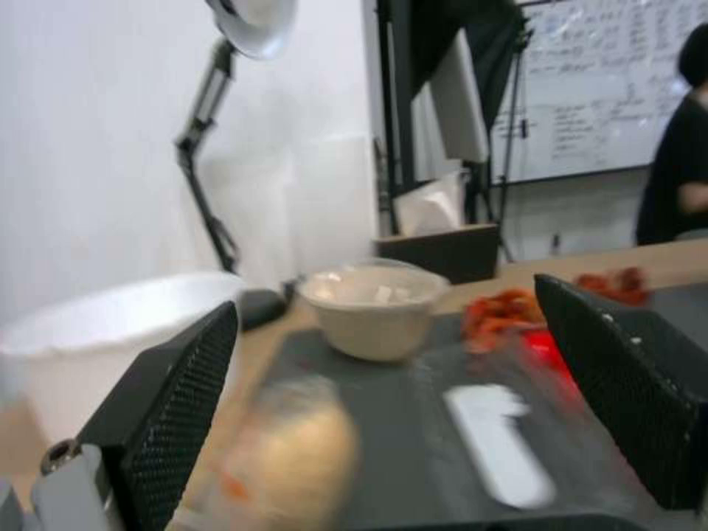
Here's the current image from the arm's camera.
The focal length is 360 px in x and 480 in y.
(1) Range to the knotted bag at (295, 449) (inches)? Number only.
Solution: 8
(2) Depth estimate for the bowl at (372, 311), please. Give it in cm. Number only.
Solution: 39
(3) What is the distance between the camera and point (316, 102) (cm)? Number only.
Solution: 75
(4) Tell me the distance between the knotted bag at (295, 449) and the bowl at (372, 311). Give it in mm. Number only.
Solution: 193
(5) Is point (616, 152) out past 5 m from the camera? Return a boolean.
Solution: False
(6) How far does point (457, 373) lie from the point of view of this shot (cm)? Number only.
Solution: 37
